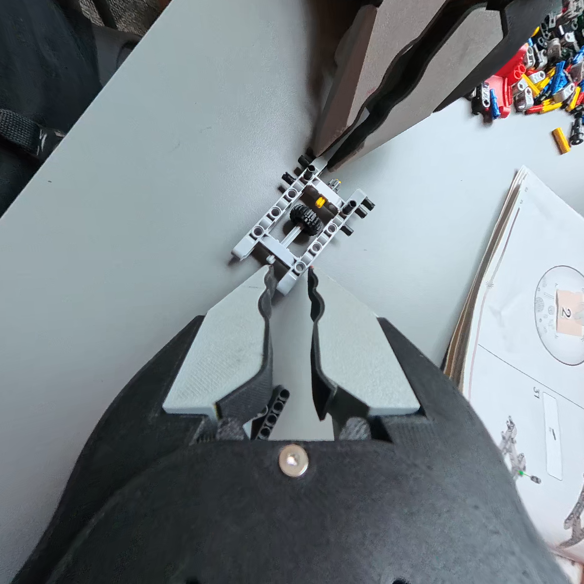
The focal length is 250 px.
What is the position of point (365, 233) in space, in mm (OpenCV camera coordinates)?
(52, -42, 173)

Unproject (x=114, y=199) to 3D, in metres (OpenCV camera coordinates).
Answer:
(-0.099, -0.052, 0.137)

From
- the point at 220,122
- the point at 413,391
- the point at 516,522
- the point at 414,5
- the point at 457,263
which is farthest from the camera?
the point at 457,263

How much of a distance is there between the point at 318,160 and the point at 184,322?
0.425 feet

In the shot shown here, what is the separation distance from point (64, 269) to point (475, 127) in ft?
1.00

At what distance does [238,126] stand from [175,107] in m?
0.04

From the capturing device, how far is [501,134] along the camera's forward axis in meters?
0.21

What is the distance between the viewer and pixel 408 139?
0.606 ft

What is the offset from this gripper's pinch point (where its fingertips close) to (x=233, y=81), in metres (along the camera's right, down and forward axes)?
(-0.037, -0.119, 0.002)

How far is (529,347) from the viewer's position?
7.56 inches

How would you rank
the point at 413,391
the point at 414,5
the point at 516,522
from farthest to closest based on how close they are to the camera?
the point at 414,5
the point at 413,391
the point at 516,522

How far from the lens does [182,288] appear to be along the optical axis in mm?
143

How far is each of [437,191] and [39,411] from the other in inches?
11.20

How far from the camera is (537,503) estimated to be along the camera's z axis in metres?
0.16

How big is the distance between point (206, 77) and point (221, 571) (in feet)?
0.70

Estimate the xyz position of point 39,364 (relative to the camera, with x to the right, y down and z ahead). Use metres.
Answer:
(-0.129, 0.037, 0.125)

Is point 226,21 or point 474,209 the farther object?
point 474,209

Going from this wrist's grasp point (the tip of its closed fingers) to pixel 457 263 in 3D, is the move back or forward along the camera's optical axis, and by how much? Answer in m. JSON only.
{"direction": "forward", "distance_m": 0.038}

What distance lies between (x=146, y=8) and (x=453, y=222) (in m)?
1.18

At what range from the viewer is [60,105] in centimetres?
16.1

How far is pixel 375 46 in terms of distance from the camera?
0.12 metres

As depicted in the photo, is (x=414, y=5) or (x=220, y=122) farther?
(x=220, y=122)

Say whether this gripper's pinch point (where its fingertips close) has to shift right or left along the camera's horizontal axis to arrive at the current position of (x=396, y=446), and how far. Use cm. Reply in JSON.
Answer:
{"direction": "right", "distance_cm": 2.4}

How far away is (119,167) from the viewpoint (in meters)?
0.14

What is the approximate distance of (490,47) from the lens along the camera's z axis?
125 mm

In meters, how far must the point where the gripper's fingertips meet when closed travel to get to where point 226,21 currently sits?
0.16

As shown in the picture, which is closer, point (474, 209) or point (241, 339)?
point (241, 339)
